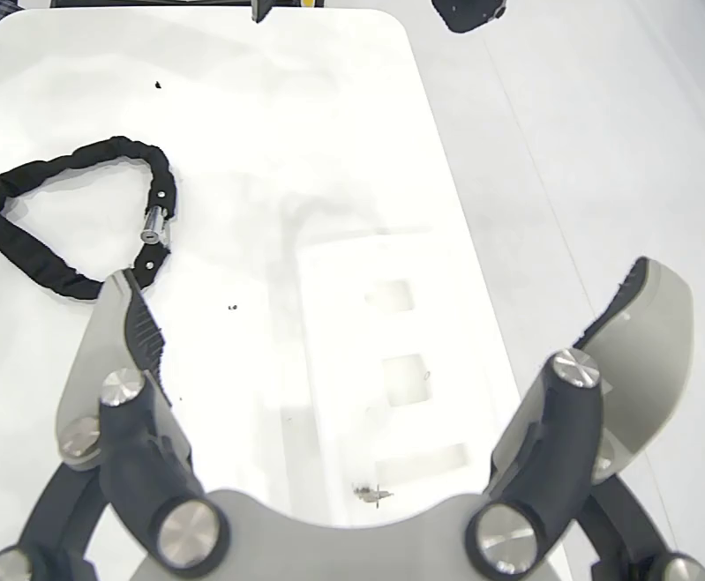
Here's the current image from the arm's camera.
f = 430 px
The distance between the lens and the small metal key at (370, 494) is 41.9 cm.
Measured from the camera, the silver cylinder at (154, 228) is 44.4 cm away.
The distance between the lens and the foam tray at (341, 326) is 46.2 cm.
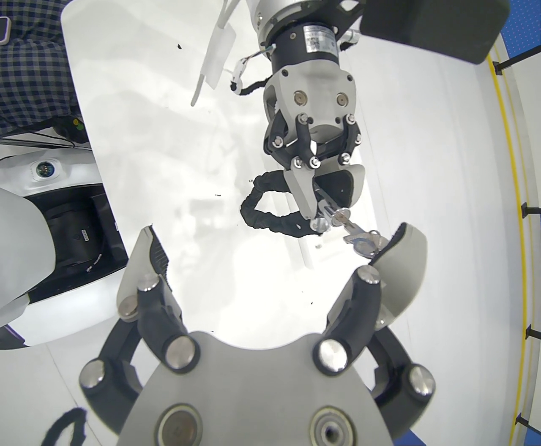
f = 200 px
The distance between the lens and pixel (451, 75) is 152.3 cm.
Measured from the camera, pixel (169, 44) is 40.7 cm away.
The distance between the lens and pixel (64, 285) is 60.2 cm.
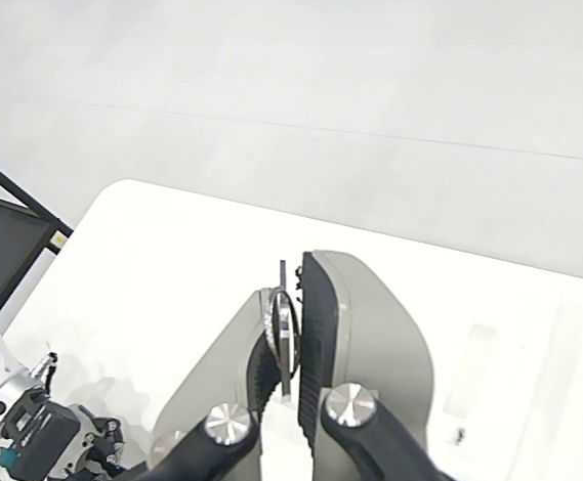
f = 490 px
The distance between the lens and pixel (174, 385) is 58.5 cm.
Measured from the camera, the thin metal key at (283, 324) is 11.2 cm away.
The distance between the lens and pixel (277, 473) is 48.7 cm.
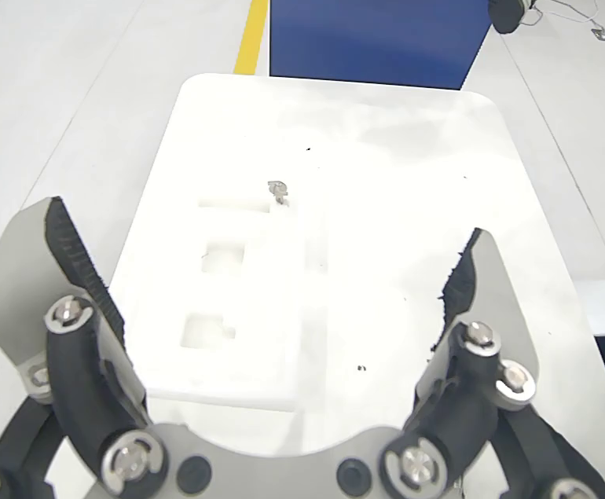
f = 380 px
The distance between the lens and the blue cabinet at (379, 24) is 66.8 cm.
Measured from the camera, the foam tray at (266, 356) is 40.5 cm away.
The distance between the lens and pixel (472, 70) is 183.4 cm.
